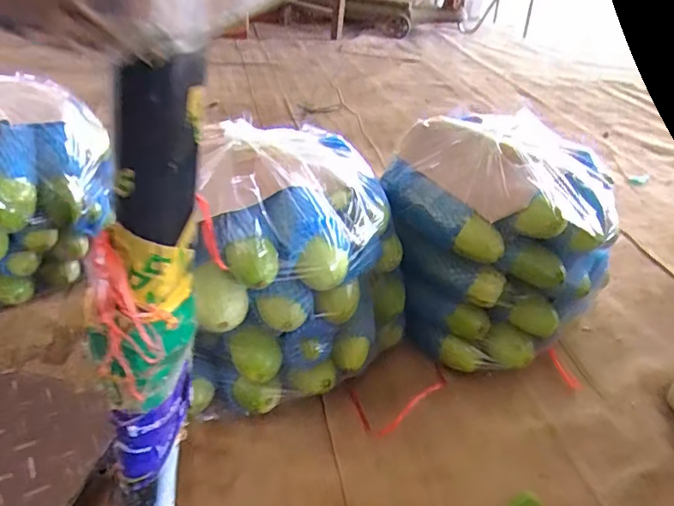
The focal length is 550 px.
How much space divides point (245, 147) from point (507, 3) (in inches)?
94.74

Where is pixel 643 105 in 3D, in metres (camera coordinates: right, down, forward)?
(1.083, -0.519, 1.955)

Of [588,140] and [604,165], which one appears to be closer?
[604,165]

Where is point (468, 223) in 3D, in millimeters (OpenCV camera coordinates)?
(164, -37, 687)

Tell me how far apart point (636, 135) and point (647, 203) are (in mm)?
515

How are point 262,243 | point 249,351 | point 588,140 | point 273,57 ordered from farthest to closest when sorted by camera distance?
1. point 273,57
2. point 588,140
3. point 249,351
4. point 262,243

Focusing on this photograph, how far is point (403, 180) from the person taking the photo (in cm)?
75.4

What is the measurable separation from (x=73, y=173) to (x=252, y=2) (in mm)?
658

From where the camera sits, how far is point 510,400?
758mm

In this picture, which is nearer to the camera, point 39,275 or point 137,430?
point 137,430

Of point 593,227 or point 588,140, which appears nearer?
point 593,227

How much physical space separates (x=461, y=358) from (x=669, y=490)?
0.287 metres

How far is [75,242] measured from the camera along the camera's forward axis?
2.669 feet

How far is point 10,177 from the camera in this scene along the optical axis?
727 mm

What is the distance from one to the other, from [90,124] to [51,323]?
31.2cm

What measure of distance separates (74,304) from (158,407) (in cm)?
57.6

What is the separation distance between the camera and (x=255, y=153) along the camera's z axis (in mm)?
670

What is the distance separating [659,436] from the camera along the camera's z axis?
0.723 m

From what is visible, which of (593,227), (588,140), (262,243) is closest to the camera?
(262,243)

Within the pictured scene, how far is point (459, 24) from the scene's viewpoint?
2.658 m

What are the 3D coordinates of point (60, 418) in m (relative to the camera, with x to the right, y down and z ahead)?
(-0.292, 0.174, 0.579)

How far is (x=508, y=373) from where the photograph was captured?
2.615 ft

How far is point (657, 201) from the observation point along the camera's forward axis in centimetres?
132.6
